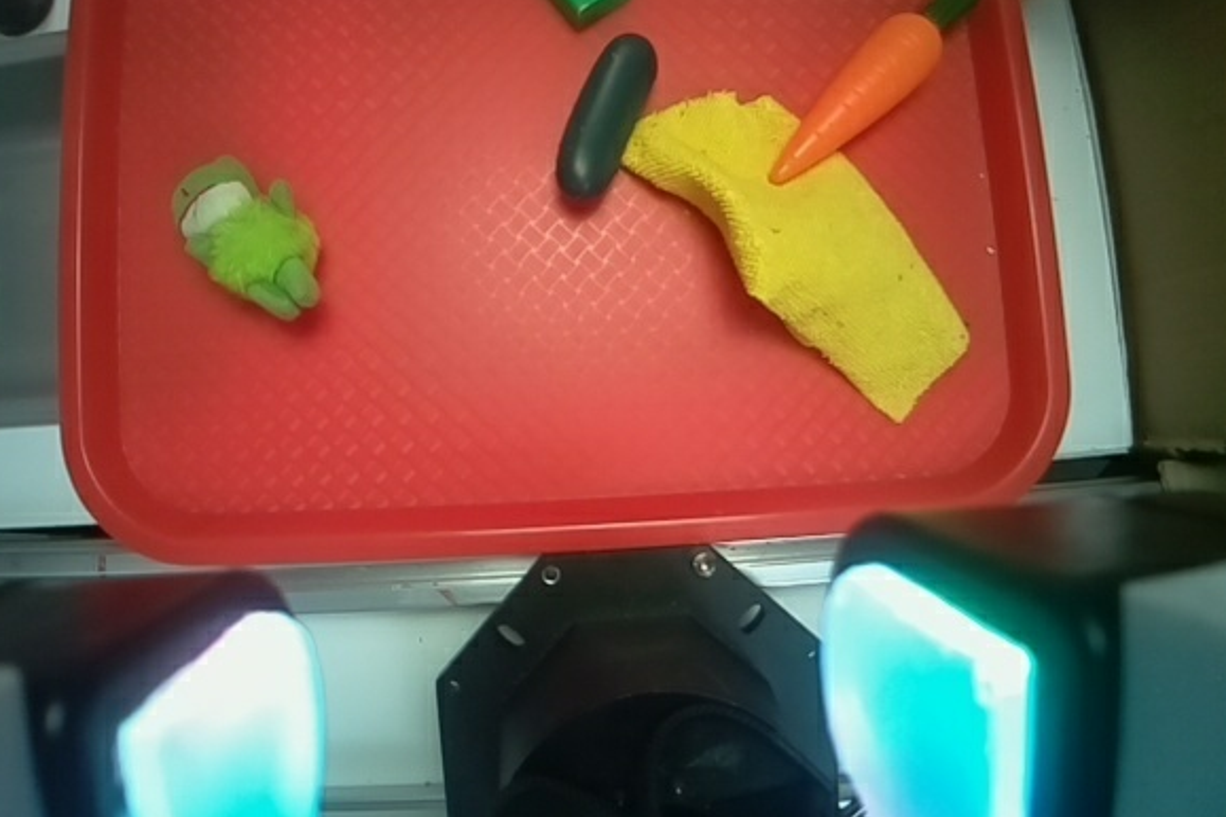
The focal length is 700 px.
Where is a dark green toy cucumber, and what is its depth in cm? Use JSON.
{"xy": [606, 115], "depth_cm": 27.6}
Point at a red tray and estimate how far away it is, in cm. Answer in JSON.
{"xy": [130, 466], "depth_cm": 28.6}
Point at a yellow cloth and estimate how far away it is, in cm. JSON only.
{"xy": [824, 252], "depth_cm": 26.0}
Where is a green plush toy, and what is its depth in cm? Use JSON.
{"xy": [250, 235], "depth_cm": 26.7}
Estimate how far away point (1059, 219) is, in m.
0.30
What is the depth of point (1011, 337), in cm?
29.5
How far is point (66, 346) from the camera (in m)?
0.28
